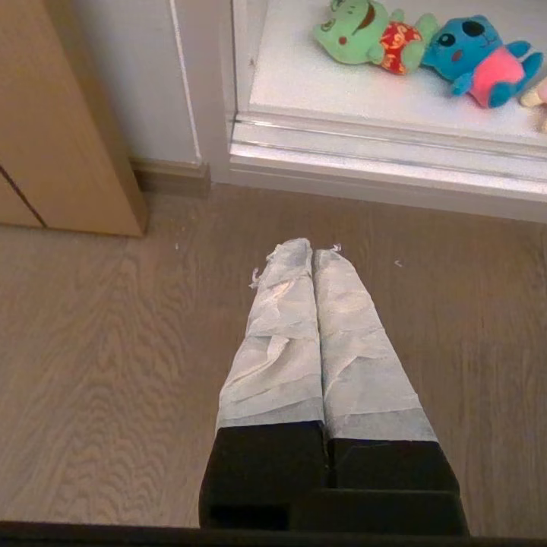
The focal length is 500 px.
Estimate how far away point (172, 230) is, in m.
0.843
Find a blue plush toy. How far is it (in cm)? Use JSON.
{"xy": [467, 54], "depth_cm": 80.4}
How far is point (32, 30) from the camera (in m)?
0.436
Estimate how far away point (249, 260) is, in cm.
82.3
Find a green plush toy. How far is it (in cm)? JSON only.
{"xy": [362, 36], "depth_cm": 82.2}
